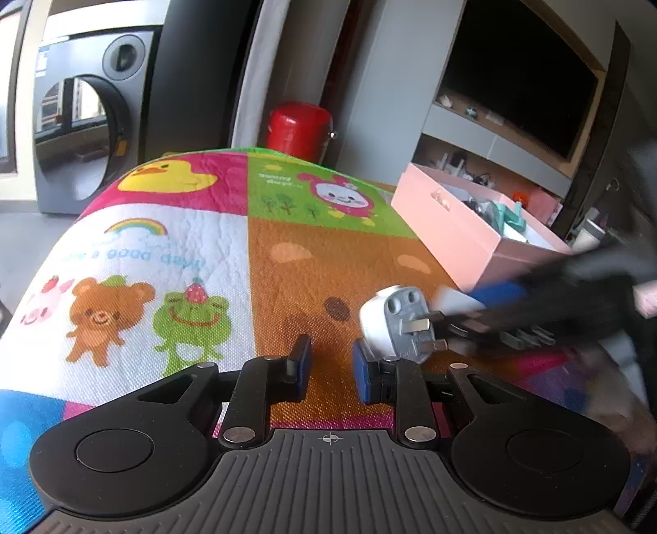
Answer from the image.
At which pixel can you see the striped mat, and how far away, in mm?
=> There isn't a striped mat in this view.
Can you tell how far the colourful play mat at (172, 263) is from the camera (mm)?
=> Its depth is about 196 millimetres.
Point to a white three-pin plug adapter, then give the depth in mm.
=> (396, 324), 140 millimetres
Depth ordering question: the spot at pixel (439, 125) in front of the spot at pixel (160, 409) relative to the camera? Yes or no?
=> no
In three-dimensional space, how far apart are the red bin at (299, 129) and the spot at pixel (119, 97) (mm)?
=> Looks like 733 millimetres.
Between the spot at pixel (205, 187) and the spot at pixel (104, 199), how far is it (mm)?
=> They're about 115 millimetres apart.
